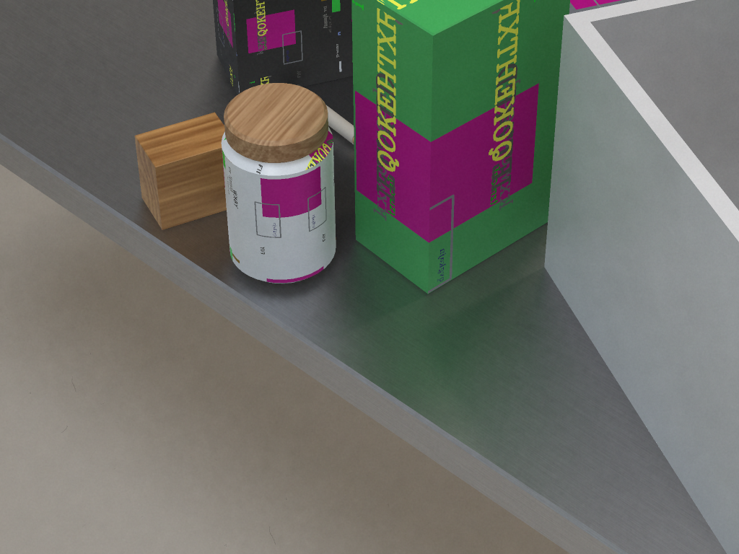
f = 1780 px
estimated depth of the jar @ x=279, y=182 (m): 0.947
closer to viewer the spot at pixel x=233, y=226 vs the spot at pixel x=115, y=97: spot at pixel x=233, y=226
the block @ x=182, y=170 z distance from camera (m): 1.018
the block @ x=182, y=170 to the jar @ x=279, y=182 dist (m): 0.093
